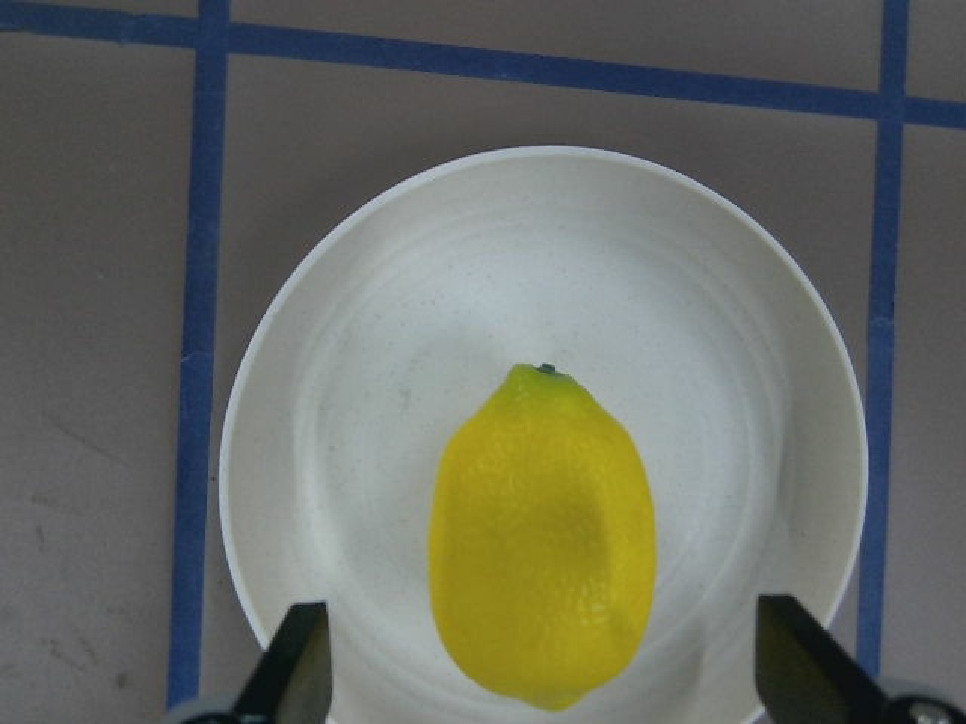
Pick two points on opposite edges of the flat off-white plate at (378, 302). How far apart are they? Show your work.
Real span ≈ 19.4 cm
Edge pixels: (224, 435), (865, 435)
Span in pixels = 865 - 224 = 641 px
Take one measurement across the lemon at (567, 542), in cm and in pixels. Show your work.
Real span ≈ 6.0 cm
Edge pixels: (429, 522), (656, 555)
Span in pixels = √((656 - 429)² + (555 - 522)²) = 229 px
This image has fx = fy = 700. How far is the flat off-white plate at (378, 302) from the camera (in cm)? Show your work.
Distance from the camera = focal length · real span / span in pixels = 700 · 19.4 / 641 = 21.2 cm
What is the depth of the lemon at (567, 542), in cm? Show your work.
Distance from the camera = focal length · real span / span in pixels = 700 · 6.0 / 229 = 18.3 cm
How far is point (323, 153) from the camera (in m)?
0.22
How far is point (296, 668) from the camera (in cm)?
12.1
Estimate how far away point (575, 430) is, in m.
0.18
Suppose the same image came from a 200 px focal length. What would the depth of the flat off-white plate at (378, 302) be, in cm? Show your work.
Distance from the camera = focal length · real span / span in pixels = 200 · 19.4 / 641 = 6.1 cm
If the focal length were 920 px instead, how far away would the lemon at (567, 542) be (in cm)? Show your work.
Distance from the camera = focal length · real span / span in pixels = 920 · 6.0 / 229 = 24.1 cm
